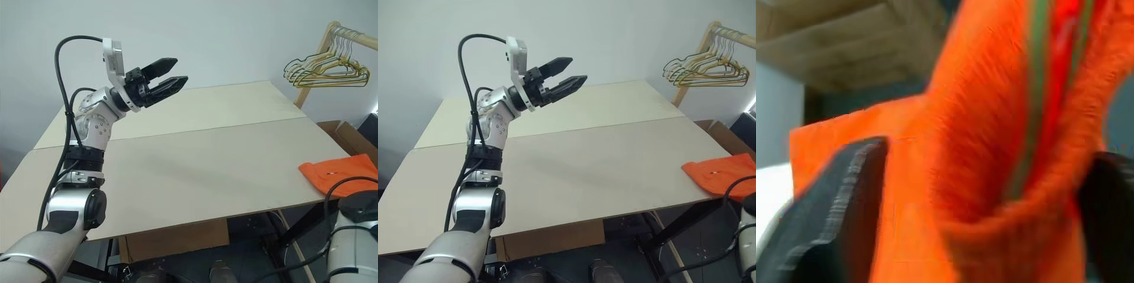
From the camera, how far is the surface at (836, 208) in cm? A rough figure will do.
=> Its depth is about 7 cm.
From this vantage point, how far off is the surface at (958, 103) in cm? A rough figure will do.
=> About 8 cm from the camera.
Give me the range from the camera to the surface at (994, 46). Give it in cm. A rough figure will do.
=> Looks like 8 cm.
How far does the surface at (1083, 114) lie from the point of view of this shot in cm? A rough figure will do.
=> The depth is 8 cm.
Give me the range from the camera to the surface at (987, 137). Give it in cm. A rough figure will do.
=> It's 8 cm away.
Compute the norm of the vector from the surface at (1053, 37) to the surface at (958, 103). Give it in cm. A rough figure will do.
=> Roughly 3 cm in a straight line.
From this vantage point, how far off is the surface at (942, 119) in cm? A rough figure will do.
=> 8 cm.
